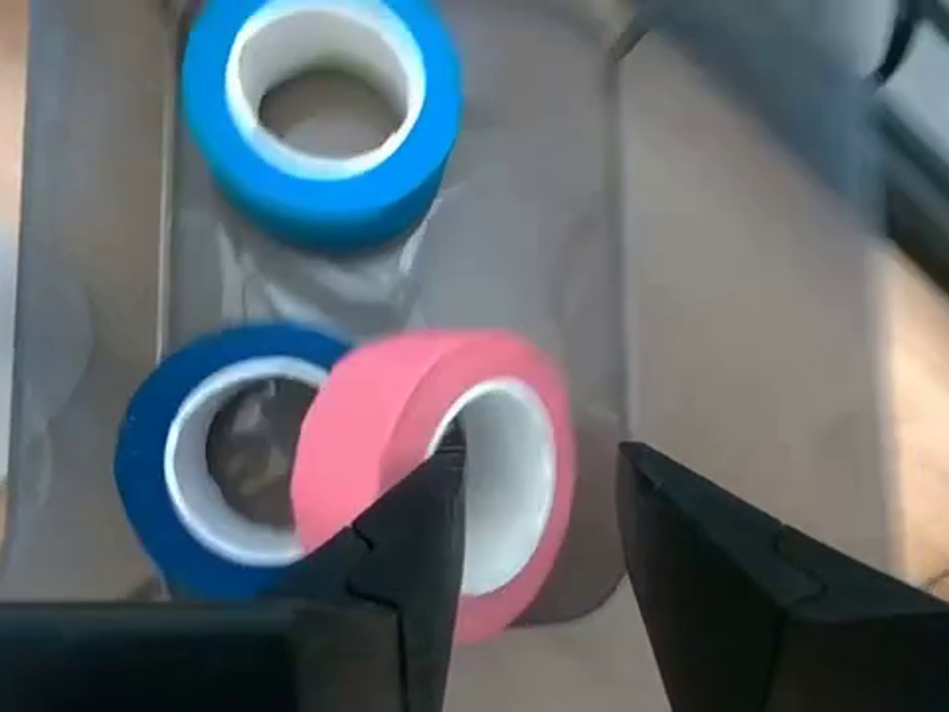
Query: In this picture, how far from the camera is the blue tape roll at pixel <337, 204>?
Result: 141mm
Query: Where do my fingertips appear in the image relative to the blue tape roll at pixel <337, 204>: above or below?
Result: below
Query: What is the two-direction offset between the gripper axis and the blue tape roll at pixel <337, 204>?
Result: 41mm to the left, 38mm up
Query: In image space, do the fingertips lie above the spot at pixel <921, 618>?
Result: yes
